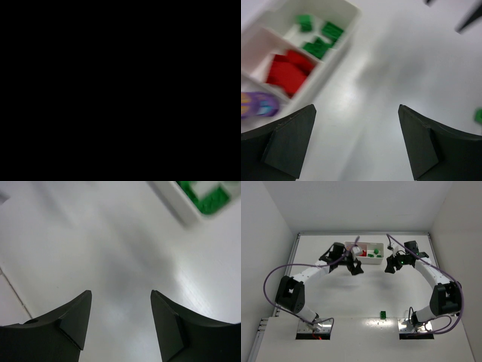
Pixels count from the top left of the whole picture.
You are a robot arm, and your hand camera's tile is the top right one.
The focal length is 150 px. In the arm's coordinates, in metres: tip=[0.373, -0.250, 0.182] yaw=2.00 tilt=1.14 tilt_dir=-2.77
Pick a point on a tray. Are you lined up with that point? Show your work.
Tray: pixel (339, 48)
Going straight down, the gripper lands at: (349, 121)
Gap right in the picture ≈ -0.023 m
Gap up in the picture ≈ 0.121 m
Picture right, in the arm's axes = (cos(yaw), sin(yaw)) = (cos(2.00), sin(2.00)) = (-0.416, 0.909)
Picture up, in the arm's axes = (-sin(yaw), cos(yaw)) = (-0.909, -0.416)
Move = gap right * picture right + gap up * picture up = -0.023 * (-0.416, 0.909) + 0.121 * (-0.909, -0.416) = (-0.100, -0.071) m
Goal = tip + move = (0.373, -0.250) + (-0.100, -0.071) = (0.273, -0.321) m
Length of the move = sqrt((-0.100)^2 + (-0.071)^2) = 0.123 m
Lined up (within 0.02 m)? 0.123 >= 0.02, so no
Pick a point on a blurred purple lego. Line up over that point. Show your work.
Blurred purple lego: pixel (258, 106)
Going straight down, the gripper lands at: (349, 121)
Gap right in the picture ≈ -0.157 m
Gap up in the picture ≈ 0.020 m
Picture right, in the arm's axes = (cos(yaw), sin(yaw)) = (cos(2.00), sin(2.00)) = (-0.416, 0.909)
Picture up, in the arm's axes = (-sin(yaw), cos(yaw)) = (-0.909, -0.416)
Move = gap right * picture right + gap up * picture up = -0.157 * (-0.416, 0.909) + 0.020 * (-0.909, -0.416) = (0.047, -0.151) m
Goal = tip + move = (0.373, -0.250) + (0.047, -0.151) = (0.420, -0.401) m
Length of the move = sqrt(0.047^2 + (-0.151)^2) = 0.158 m
Lined up before moving (within 0.02 m)? 0.158 >= 0.02, so no
